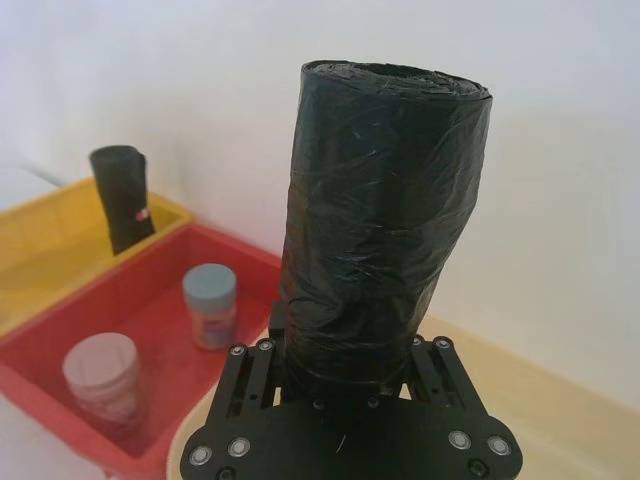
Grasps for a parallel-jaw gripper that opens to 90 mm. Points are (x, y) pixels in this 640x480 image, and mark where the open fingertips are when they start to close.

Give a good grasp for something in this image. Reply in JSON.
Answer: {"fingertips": [[174, 306], [247, 298]]}

